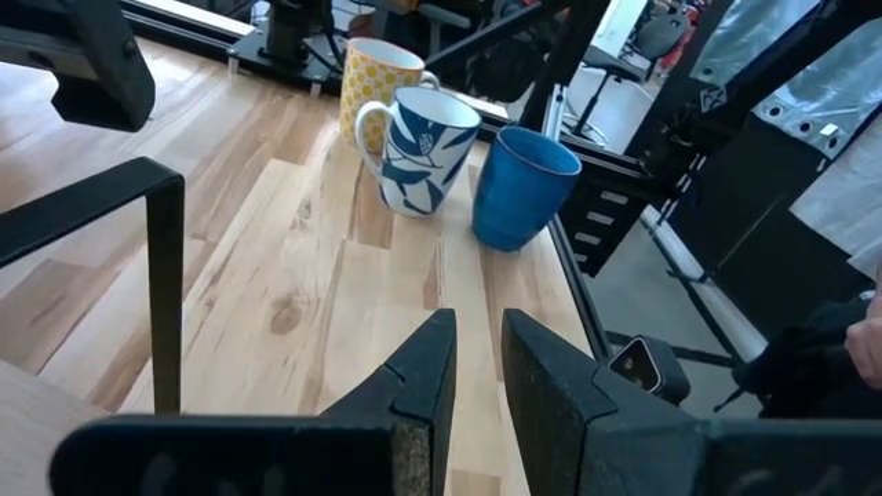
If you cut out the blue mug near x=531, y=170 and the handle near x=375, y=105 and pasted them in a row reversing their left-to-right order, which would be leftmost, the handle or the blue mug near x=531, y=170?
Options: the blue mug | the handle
the blue mug
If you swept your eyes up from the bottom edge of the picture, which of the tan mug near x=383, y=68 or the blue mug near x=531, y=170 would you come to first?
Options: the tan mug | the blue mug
the blue mug
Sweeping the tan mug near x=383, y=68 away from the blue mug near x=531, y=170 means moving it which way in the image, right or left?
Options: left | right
left
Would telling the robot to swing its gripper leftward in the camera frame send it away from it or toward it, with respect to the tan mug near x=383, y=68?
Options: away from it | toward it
toward it
